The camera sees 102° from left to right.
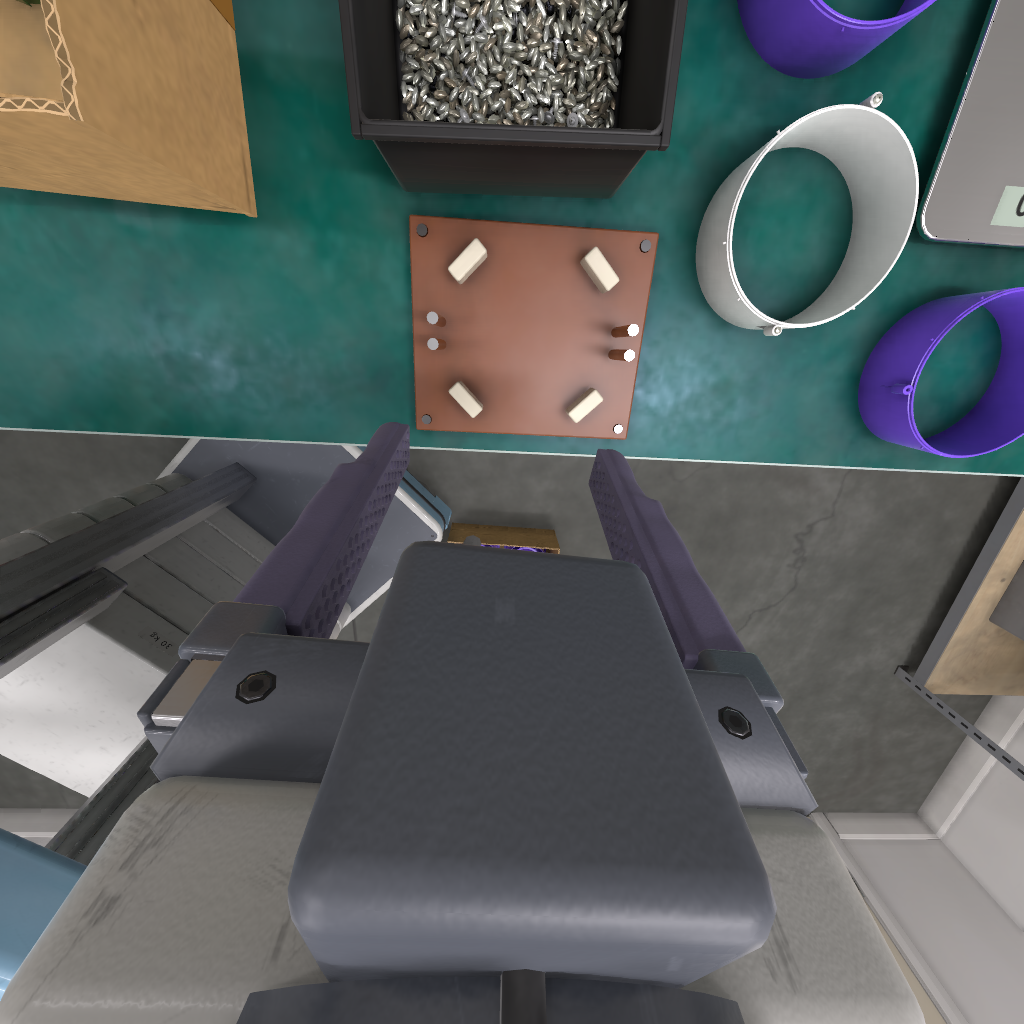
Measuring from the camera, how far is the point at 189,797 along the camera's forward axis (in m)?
0.043

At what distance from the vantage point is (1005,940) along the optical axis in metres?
1.434

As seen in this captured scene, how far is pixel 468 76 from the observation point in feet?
0.879

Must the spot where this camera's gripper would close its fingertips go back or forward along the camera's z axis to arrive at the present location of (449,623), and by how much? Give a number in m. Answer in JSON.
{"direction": "back", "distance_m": 0.127}

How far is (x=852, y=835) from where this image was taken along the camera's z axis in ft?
5.635

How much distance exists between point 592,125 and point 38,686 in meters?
1.032

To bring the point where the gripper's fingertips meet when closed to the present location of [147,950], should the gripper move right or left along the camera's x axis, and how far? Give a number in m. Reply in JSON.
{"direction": "left", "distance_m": 0.027}

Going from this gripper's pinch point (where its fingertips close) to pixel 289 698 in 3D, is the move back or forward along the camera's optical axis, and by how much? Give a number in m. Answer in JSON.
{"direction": "back", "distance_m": 0.113}

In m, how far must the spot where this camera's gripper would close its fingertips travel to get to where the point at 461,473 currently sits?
1.019

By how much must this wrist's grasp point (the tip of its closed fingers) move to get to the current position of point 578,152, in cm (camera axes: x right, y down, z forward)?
(4.2, -18.4, 6.8)

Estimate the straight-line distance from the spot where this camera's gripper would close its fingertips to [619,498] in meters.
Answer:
0.055

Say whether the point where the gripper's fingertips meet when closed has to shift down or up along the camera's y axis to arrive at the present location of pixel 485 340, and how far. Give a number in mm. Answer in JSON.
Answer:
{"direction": "up", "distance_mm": 118}

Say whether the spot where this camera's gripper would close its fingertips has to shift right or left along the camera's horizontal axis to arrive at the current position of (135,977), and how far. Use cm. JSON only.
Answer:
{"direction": "left", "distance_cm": 2.6}

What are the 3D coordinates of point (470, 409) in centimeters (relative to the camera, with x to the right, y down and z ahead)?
(-3.4, -8.5, 33.6)

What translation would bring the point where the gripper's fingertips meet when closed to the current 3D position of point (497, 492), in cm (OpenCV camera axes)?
(-3.9, -3.4, 103.0)

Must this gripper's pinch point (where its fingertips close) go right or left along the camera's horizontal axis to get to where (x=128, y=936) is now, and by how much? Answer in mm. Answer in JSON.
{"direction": "left", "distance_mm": 29}

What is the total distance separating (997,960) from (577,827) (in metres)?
2.607

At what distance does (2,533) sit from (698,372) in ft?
6.150

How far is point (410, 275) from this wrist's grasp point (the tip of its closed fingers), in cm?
24.0

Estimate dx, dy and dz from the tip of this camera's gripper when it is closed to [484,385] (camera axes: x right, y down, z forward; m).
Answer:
(-0.020, -0.085, 0.182)
